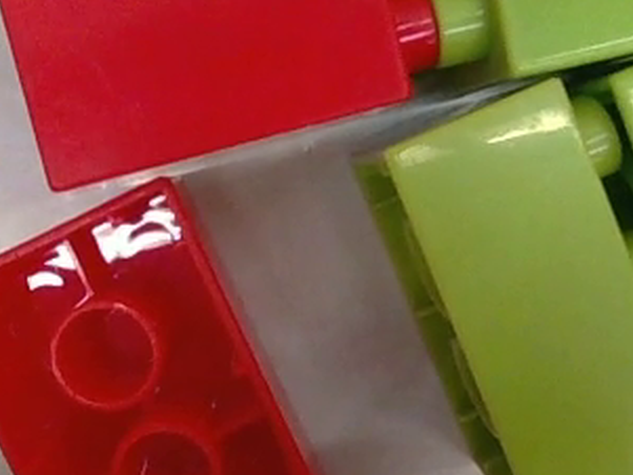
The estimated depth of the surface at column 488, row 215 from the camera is 86 millimetres.
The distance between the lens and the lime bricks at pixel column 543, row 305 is 88 millimetres.
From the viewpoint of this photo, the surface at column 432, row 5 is 87 millimetres away.
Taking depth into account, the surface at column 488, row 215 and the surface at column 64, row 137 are 44 millimetres apart.
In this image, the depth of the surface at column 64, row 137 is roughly 82 millimetres.
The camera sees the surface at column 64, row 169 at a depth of 83 millimetres.
